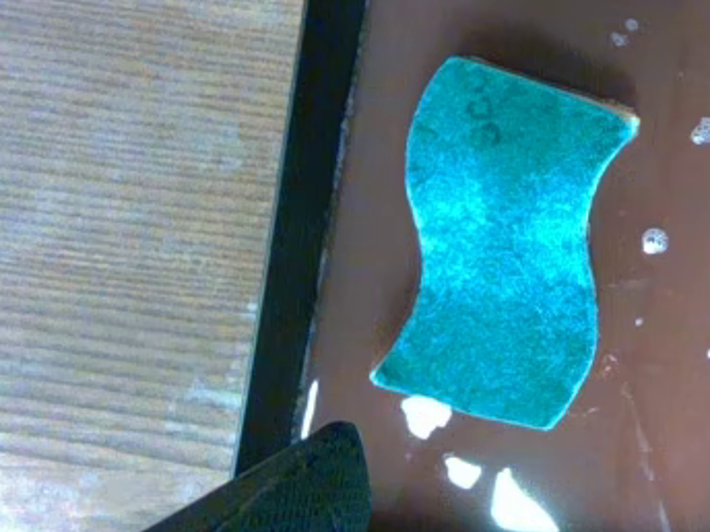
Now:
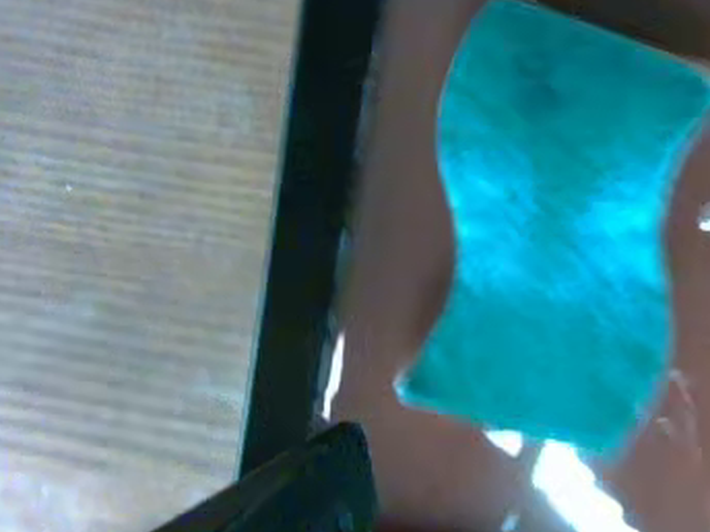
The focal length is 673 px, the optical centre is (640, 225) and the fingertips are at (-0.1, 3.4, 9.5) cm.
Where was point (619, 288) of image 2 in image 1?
[558, 290]
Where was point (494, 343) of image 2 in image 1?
[454, 338]
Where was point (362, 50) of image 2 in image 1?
[343, 98]
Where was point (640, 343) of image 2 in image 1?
[577, 335]
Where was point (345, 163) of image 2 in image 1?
[328, 191]
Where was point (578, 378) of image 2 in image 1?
[525, 366]
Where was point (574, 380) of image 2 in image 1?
[522, 367]
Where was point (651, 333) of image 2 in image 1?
[585, 327]
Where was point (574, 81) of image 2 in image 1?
[516, 122]
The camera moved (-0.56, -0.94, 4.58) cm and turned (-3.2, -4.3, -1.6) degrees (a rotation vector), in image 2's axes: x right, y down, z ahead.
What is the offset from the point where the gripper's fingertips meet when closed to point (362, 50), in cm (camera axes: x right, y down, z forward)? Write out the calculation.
Match in image 1: (343, 98)
Lens distortion: small
Without the rotation = (343, 98) rotated by (3.2, 4.3, 1.6) degrees = (402, 56)
Shift in x = 402 - 362 = 40 px
Pixels from centre = 402 - 640 = -238 px
Depth = (focal length × move right - pixels from centre × move ahead) / shift = (673 × (-0.56) - (-238) × 4.58) / 40 = (-376.88 - (-1090.04)) / 40 = 713.16 / 40 = 17.8 cm
Right of the camera = (x - centre x) × depth / focal length = (362 - 640) × 17.8 / 673 = -7.4 cm
Down from the camera = (y - centre y) × depth / focal length = (50 - 225) × 17.8 / 673 = -4.6 cm
Offset = (right, down, depth) - fingertips = (-7.4, -4.6, 17.8) - (-0.1, 3.4, 9.5) = (-7.3, -8.0, 8.3) cm
If I closed now, would that point be between the fingertips? no
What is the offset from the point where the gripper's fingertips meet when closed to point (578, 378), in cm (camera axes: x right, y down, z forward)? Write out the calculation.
Match in image 1: (525, 366)
Lens distortion: small
Without the rotation = (525, 366) rotated by (3.2, 4.3, 1.6) degrees = (574, 323)
Shift in y = 323 - 378 = -55 px
Pixels from centre = 323 - 225 = 98 px
Depth = (focal length × move down - pixels from centre × move ahead) / shift = (673 × (-0.94) - 98 × 4.58) / (-55) = (-632.62 - 448.84) / (-55) = -1081.46 / (-55) = 19.7 cm
Right of the camera = (x - centre x) × depth / focal length = (578 - 640) × 19.7 / 673 = -1.8 cm
Down from the camera = (y - centre y) × depth / focal length = (378 - 225) × 19.7 / 673 = 4.5 cm
Offset = (right, down, depth) - fingertips = (-1.8, 4.5, 19.7) - (-0.1, 3.4, 9.5) = (-1.7, 1.1, 10.2) cm
If I closed now, would that point be between the fingertips? no
